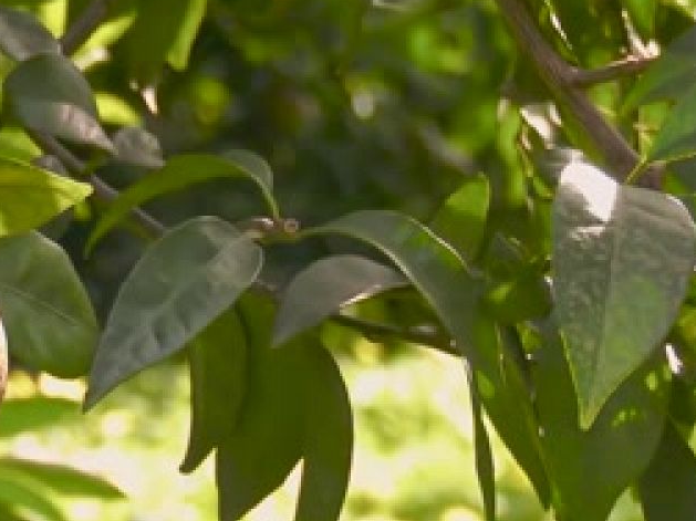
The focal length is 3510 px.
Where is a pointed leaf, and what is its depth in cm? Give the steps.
Location: (616, 278)
Edge pixels: (587, 425), (623, 186)
Apparent size = √((623 − 587)² + (425 − 186)²) = 242 px
Real size ≈ 5.6 cm
Distance = focal length × real size / apparent size = 3510 × 5.6 / 242 = 81.2 cm
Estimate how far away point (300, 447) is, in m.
0.978
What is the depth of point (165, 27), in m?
1.319
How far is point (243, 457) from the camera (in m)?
0.977
